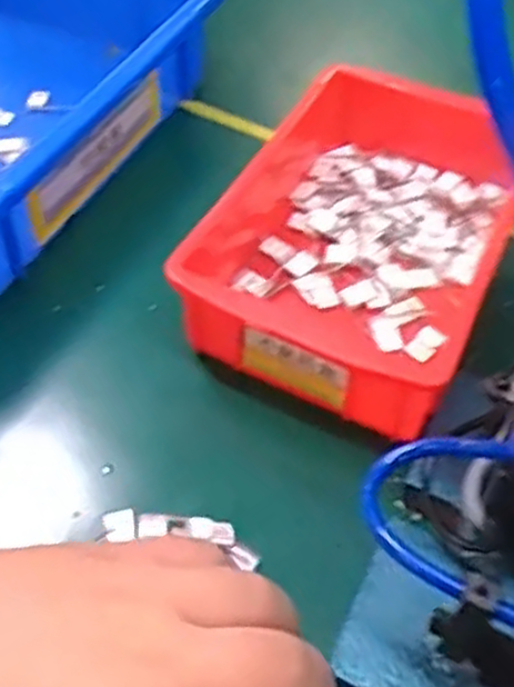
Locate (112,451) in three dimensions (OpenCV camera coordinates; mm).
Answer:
(-66, 47, 373)

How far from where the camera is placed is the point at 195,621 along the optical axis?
26.4 cm

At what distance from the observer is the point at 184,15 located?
46.3 cm

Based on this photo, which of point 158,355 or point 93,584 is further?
point 158,355

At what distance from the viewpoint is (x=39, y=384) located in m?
0.393

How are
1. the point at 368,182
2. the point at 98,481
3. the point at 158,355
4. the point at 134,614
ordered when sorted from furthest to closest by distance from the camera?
the point at 368,182, the point at 158,355, the point at 98,481, the point at 134,614

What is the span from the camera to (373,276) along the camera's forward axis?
0.426 m

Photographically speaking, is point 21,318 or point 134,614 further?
point 21,318

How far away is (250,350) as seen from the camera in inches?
15.15

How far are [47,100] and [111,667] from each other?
1.252 ft

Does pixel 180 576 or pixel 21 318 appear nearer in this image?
pixel 180 576

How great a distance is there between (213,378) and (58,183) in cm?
13.4

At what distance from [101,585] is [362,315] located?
8.04 inches

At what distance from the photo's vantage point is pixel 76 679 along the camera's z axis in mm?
242

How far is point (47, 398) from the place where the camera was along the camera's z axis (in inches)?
15.30

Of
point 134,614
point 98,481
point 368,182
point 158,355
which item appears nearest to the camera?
point 134,614

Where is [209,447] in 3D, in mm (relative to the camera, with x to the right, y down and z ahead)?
(-22, 46, 379)

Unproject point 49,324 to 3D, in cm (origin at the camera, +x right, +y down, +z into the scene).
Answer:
(-10.7, -1.1, 41.2)

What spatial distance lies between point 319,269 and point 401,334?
0.057m

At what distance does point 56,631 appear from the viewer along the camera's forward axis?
0.250 metres

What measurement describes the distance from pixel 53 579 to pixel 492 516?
0.512 ft

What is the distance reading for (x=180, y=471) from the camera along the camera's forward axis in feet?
1.213

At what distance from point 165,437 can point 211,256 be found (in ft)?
0.324
